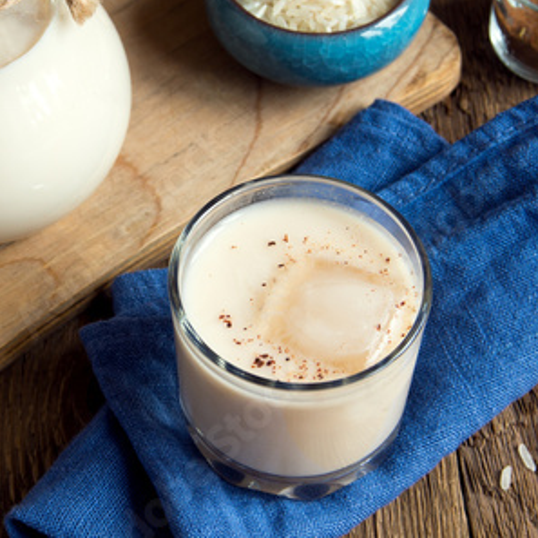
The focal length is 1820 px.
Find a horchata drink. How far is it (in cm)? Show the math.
Location: (297, 332)
Edge pixels: (287, 495), (305, 176)
Size in the image = sqrt((305 - 287)^2 + (495 - 176)^2) = 320 px
Real size: about 10.2 cm
Distance from the camera = focal length * real size / size in the image = 1820 * 10.2 / 320 = 58.0 cm
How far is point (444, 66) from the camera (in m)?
0.732
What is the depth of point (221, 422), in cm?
58.7
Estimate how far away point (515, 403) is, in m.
0.650
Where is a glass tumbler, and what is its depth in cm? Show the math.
Location: (292, 412)
Edge pixels: (288, 495), (296, 176)
Size in the image = sqrt((296 - 288)^2 + (495 - 176)^2) = 319 px
Real size: about 10.2 cm
Distance from the camera = focal length * real size / size in the image = 1820 * 10.2 / 319 = 58.2 cm
